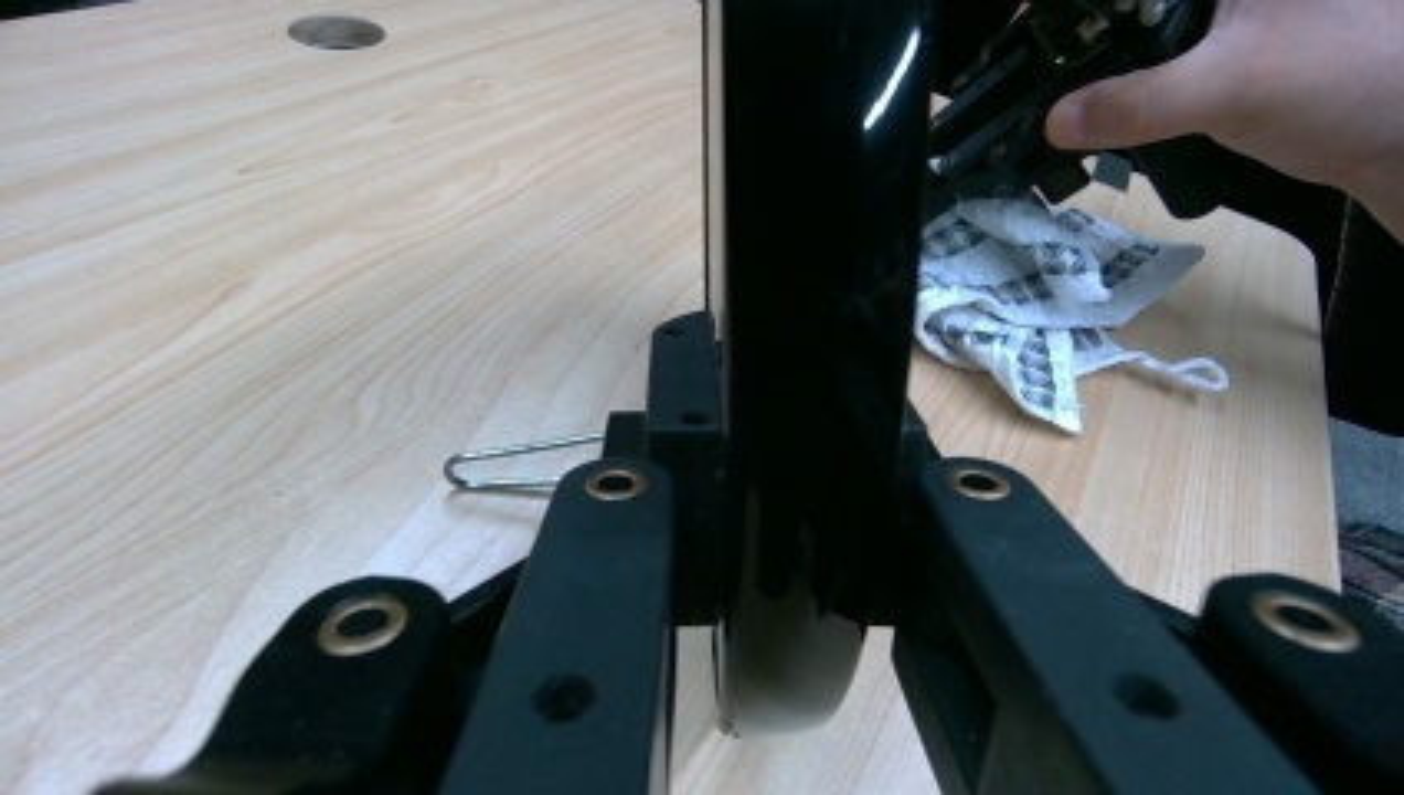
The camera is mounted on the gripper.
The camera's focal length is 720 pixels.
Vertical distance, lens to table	6.7 inches.
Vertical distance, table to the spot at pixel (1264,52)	4.7 inches.
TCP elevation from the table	3.9 inches.
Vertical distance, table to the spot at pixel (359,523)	0.0 inches.
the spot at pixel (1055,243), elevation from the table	1.0 inches.
